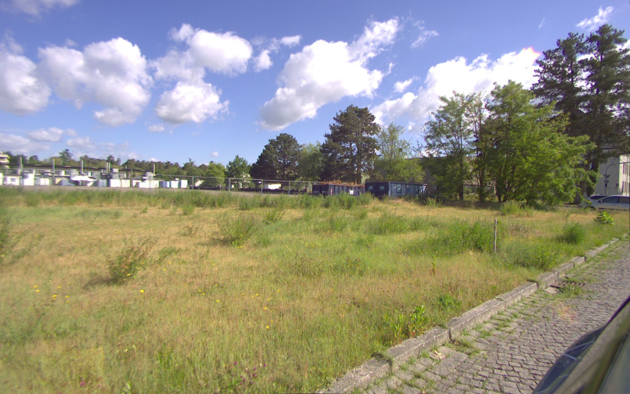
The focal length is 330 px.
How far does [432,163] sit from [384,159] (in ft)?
96.5

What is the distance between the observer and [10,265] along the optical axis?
542cm

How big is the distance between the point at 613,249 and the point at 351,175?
5382 cm

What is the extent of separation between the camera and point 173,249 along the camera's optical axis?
6887mm

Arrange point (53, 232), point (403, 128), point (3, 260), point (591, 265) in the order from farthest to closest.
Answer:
point (403, 128) → point (53, 232) → point (591, 265) → point (3, 260)

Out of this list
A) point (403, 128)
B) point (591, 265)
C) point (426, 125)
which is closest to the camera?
point (591, 265)

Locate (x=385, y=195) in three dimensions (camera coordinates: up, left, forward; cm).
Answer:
(-19, -574, 2498)

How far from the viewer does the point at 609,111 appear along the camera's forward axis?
34.8 m

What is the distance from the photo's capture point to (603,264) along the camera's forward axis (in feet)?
23.9

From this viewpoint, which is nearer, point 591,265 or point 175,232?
point 591,265

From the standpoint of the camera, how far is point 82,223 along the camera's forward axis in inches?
430

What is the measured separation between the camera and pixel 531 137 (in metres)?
23.7

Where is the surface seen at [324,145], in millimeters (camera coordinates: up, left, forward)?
(9220, -2659, 65720)

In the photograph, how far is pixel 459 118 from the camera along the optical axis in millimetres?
28012

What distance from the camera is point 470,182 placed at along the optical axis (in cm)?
2817

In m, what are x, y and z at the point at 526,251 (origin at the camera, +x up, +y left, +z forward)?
(-1.20, -4.61, 6.98)

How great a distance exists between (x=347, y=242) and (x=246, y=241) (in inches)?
102

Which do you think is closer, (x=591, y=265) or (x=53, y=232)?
(x=591, y=265)

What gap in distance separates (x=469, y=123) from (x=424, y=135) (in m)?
4.63

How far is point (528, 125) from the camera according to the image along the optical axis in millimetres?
24540

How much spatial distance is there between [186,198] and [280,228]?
32.1ft

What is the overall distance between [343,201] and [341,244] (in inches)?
531

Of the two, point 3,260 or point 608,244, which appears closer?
point 3,260
